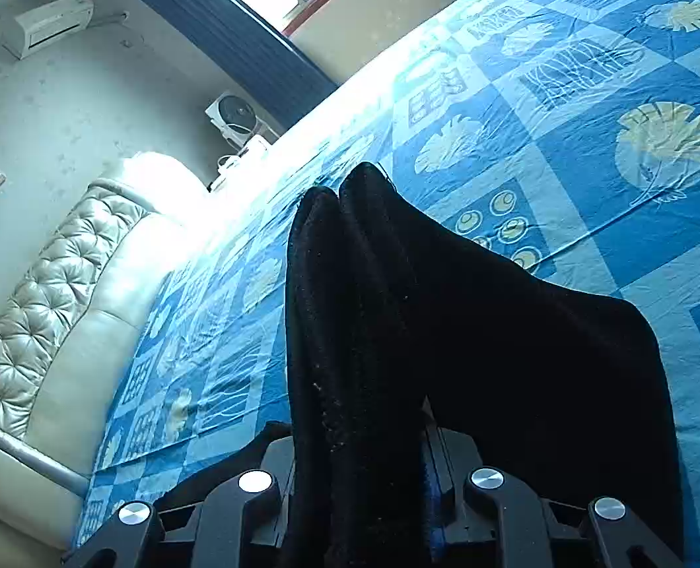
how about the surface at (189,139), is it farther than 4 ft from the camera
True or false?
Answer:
True.
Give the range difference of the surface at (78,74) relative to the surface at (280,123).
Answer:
About -3.5 ft.
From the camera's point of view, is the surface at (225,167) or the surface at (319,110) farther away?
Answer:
The surface at (225,167).
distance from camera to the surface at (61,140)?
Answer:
About 5.8 ft.
